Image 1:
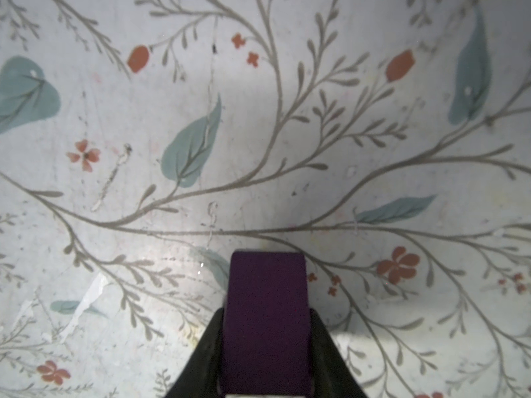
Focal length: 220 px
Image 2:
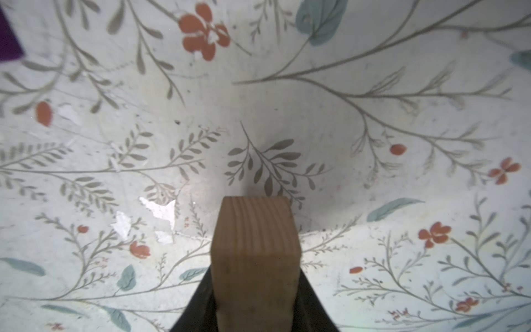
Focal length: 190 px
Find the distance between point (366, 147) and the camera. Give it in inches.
3.7 in.
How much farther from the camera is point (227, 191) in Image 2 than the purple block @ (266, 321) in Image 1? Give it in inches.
0.9 in.
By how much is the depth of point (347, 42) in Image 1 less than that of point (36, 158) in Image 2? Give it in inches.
0.8 in.
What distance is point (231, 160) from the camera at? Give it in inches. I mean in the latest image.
3.7 in.
